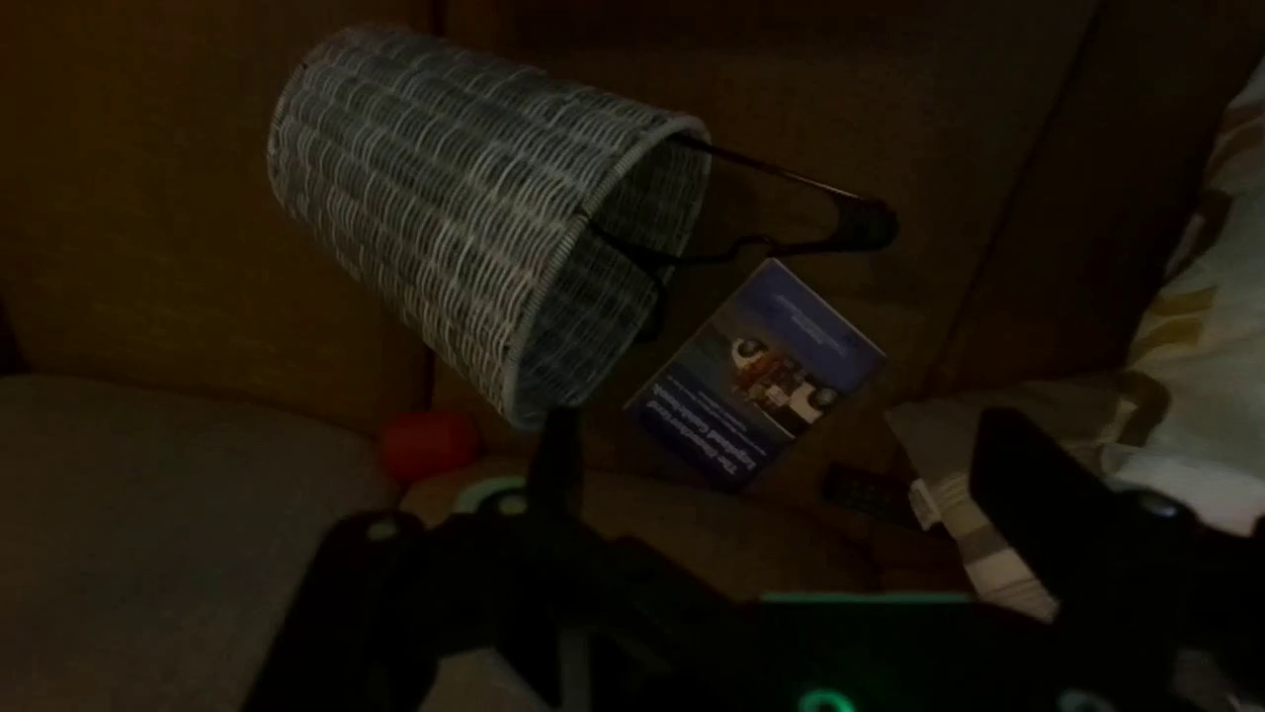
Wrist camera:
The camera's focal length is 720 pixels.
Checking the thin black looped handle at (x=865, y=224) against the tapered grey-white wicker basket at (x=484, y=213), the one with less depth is the tapered grey-white wicker basket.
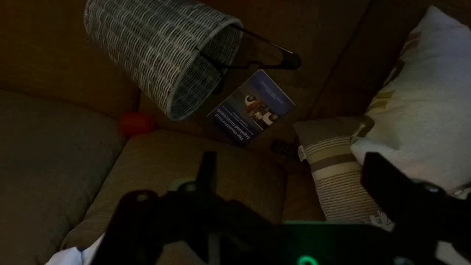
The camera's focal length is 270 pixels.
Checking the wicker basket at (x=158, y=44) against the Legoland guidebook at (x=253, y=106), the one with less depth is the wicker basket.
